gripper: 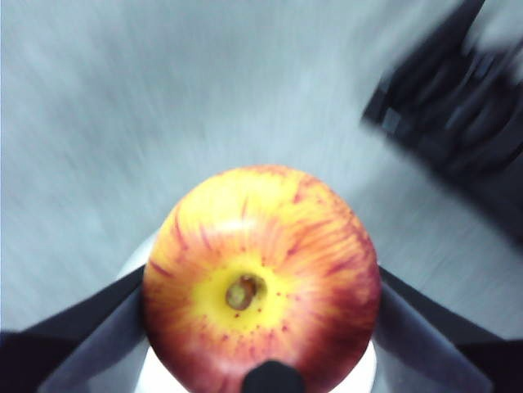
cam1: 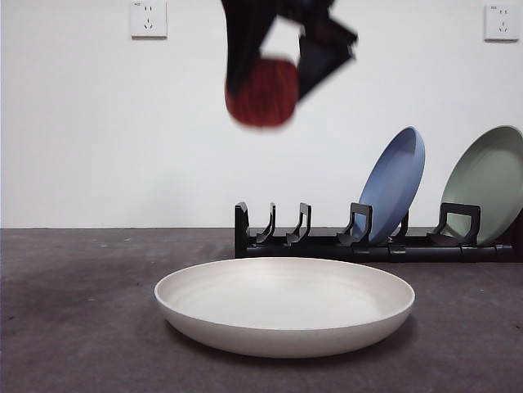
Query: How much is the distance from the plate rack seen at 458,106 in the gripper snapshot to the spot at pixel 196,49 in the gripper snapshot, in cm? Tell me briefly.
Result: About 23.7 cm, straight-line.
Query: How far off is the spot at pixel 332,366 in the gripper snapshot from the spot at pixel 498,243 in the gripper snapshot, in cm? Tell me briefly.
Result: Roughly 25.9 cm.
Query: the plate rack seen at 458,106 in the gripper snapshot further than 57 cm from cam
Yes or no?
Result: No.
